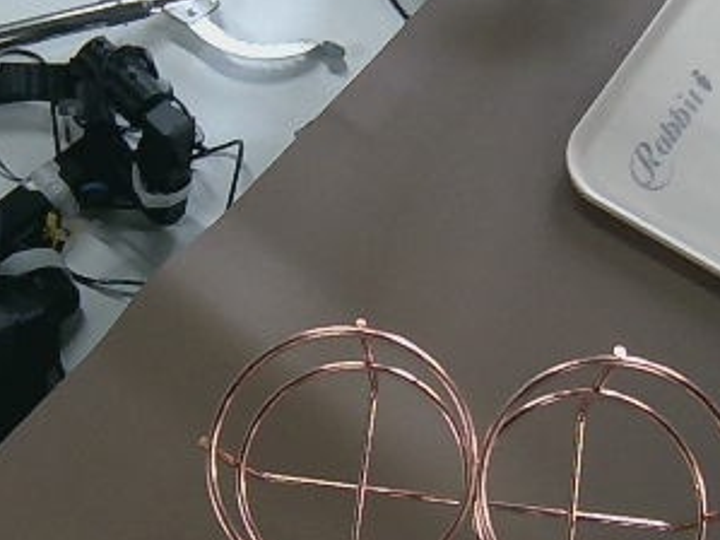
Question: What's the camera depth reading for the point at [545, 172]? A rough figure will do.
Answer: About 68 centimetres.

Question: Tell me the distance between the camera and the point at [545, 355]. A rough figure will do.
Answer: About 63 centimetres.

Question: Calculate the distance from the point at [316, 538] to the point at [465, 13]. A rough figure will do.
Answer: About 35 centimetres.

